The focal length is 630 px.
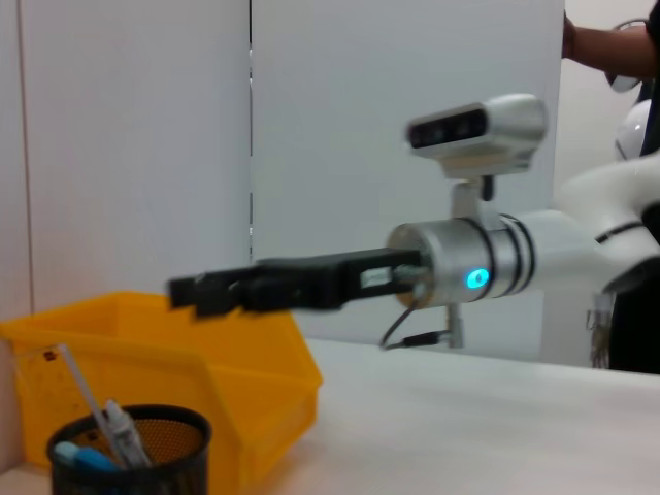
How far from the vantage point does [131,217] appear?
637mm

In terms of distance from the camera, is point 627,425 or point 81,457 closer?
point 81,457

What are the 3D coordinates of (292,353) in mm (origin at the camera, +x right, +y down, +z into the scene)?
(-26, 89, 541)

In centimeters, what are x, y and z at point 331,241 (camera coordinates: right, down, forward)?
(1.2, -1.2, 87.4)

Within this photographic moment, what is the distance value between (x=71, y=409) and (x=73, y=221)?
17.1cm

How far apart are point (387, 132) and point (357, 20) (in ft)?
0.48

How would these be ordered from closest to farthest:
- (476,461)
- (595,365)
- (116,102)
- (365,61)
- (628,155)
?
1. (476,461)
2. (116,102)
3. (365,61)
4. (628,155)
5. (595,365)

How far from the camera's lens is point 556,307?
2.41m

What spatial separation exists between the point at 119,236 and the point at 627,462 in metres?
0.50

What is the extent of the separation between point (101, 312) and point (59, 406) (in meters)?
0.12

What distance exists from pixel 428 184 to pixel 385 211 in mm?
68

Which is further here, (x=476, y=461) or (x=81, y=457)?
(x=476, y=461)

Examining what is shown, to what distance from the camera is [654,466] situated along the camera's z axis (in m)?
0.52

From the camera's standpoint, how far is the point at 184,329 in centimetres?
58.0

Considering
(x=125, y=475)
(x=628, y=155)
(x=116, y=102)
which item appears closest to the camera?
(x=125, y=475)

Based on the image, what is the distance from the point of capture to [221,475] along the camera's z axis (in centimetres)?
42.5

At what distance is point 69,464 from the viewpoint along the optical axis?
0.980 ft

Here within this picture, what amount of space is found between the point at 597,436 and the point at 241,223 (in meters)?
0.52

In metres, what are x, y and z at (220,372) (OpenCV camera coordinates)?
(-0.092, 0.111, 0.567)

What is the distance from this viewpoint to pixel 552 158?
77.3 cm

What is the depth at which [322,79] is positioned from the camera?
838 millimetres

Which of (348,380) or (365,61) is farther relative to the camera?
(365,61)

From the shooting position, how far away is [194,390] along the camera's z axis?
0.43 meters
